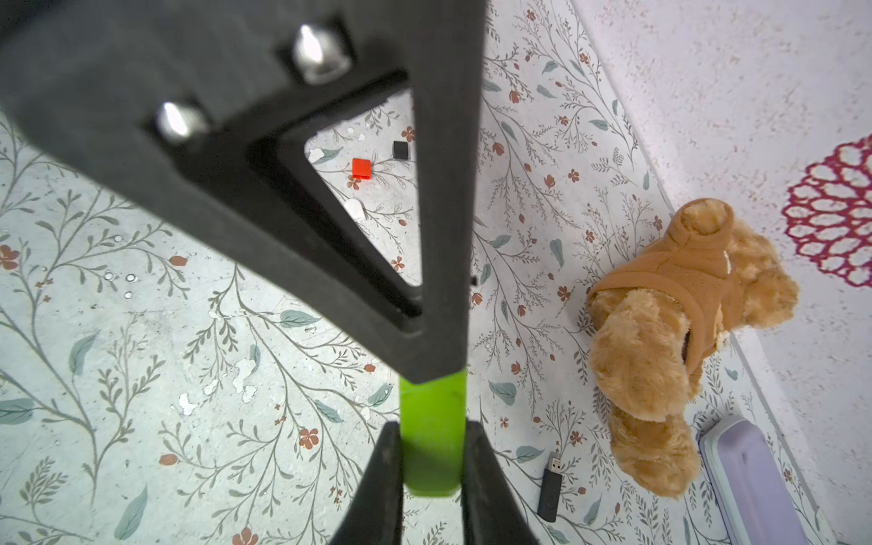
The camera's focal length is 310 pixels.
The green drive at pixel (432,401) and the red cap at pixel (362,168) differ in distance from the gripper's fingertips, and the farther object is the red cap.
The vertical direction in the image that takes the gripper away from the black drive at pixel (548,488) is up.
To reach the black drive at pixel (548,488), the red cap at pixel (362,168) would have to move horizontally in the image, toward the right.
versus the green drive at pixel (432,401), the black drive at pixel (548,488) in camera depth: farther
